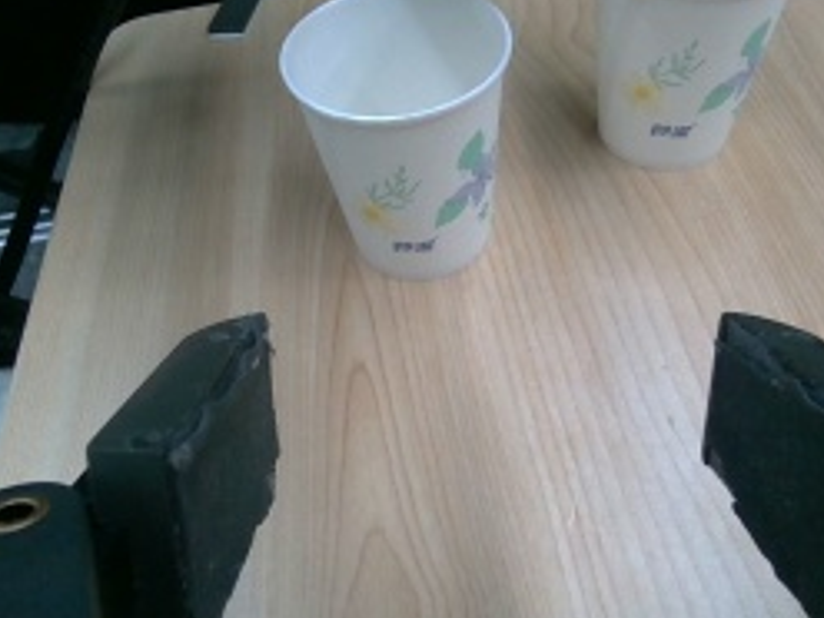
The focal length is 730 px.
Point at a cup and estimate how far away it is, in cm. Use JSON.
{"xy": [393, 58], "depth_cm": 24.7}
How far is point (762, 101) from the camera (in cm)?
30.6
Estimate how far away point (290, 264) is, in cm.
27.4
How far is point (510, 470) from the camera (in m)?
0.22
